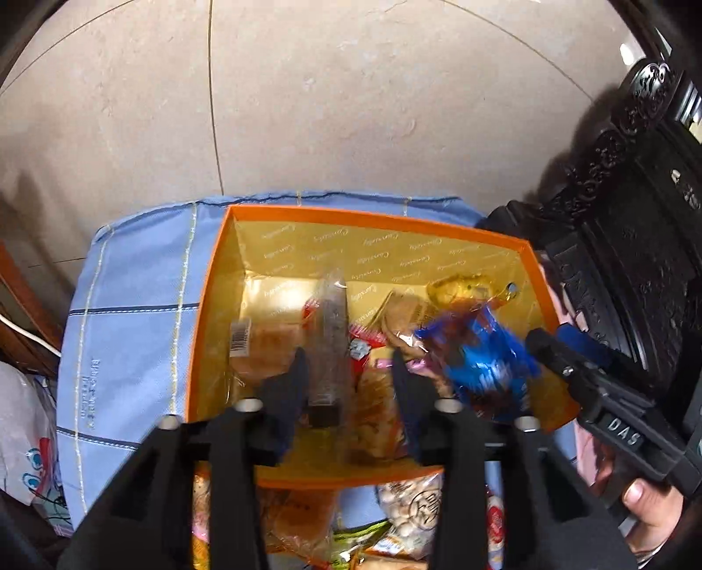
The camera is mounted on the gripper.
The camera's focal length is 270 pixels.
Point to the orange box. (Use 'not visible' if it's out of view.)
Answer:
<211, 307>
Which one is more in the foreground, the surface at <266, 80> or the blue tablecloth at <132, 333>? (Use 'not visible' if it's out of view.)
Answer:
the surface at <266, 80>
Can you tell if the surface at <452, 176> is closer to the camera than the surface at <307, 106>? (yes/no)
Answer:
no
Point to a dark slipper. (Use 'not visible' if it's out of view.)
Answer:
not visible
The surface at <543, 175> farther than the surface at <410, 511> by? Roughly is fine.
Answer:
7 inches
